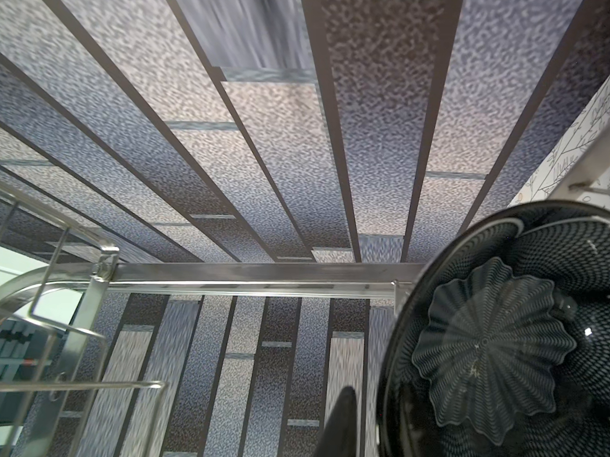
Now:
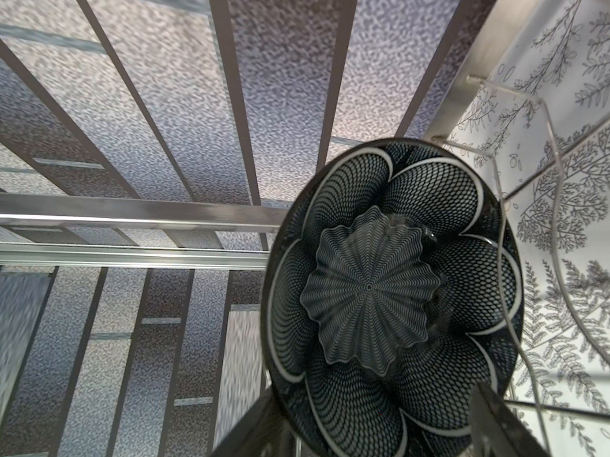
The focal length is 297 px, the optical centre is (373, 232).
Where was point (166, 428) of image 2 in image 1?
[281, 446]
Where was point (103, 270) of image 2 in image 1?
[234, 298]
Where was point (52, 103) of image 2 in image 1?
[202, 172]
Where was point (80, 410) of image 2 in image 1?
[218, 419]
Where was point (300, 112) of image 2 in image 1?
[395, 153]
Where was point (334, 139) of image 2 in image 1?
[429, 173]
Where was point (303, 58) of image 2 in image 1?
[398, 103]
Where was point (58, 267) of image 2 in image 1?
[204, 296]
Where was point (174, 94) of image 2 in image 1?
[287, 153]
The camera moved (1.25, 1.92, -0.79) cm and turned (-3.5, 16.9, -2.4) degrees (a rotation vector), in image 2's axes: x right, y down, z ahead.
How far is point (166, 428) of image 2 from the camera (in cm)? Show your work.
Match in image 1: (281, 446)
Lens distortion: small, but non-square pixels can throw off triangulation
Estimated depth ≈ 58.0 cm
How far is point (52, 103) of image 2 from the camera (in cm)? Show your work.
Match in image 1: (202, 172)
Lens distortion: small, but non-square pixels can throw off triangulation
Estimated depth ≈ 29.3 cm
